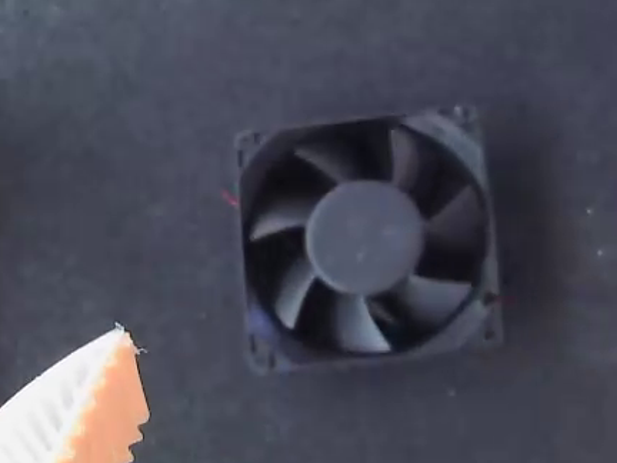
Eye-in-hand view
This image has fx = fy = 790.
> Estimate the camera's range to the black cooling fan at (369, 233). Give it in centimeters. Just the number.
29.1
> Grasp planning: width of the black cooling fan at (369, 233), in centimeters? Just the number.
9.3
